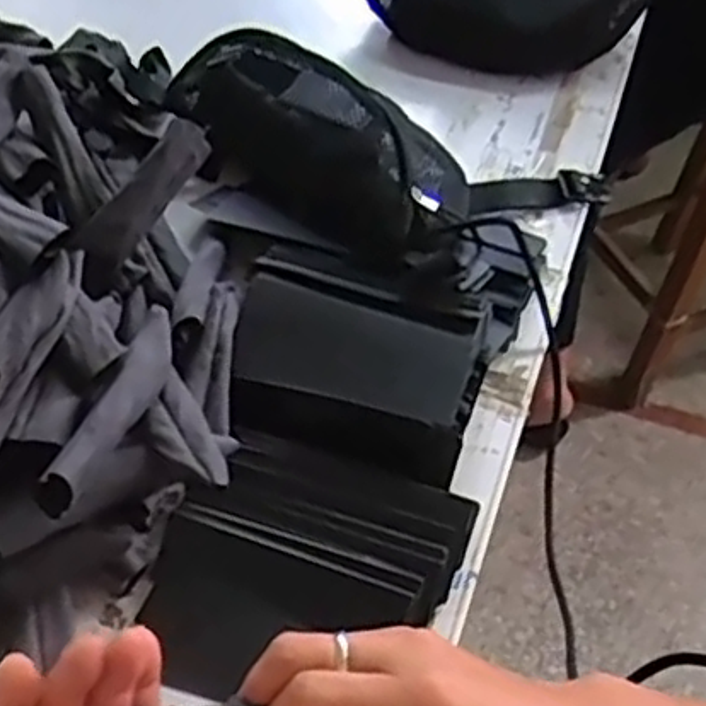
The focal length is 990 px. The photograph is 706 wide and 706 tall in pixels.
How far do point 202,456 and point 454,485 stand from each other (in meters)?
0.174

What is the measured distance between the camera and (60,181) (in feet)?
2.063

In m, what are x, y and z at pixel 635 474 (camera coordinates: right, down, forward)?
(0.437, 0.192, 1.571)

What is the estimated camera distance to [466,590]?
60.1 centimetres

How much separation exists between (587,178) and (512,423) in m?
0.248

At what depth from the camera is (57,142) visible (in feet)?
2.063

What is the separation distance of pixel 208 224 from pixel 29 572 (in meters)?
0.305

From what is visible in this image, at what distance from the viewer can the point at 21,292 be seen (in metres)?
0.557

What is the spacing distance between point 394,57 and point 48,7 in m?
0.431

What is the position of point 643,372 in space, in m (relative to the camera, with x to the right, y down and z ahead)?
(0.481, 0.036, 1.695)

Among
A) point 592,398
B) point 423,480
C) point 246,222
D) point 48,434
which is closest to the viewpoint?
point 48,434

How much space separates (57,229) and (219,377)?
132 millimetres

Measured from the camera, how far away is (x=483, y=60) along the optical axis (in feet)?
2.981

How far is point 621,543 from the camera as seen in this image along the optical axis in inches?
58.94

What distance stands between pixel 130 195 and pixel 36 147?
6.6cm

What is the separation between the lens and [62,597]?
1.830 feet

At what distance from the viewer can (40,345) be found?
548mm

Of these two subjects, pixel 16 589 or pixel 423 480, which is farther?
pixel 423 480

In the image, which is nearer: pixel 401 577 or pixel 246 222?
pixel 401 577

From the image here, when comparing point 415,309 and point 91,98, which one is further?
point 91,98

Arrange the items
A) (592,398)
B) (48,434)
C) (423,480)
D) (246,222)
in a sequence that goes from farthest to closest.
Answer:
1. (592,398)
2. (246,222)
3. (423,480)
4. (48,434)

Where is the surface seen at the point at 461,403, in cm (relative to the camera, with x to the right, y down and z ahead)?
(6.7, 3.2, 63.1)

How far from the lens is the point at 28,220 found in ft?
1.870
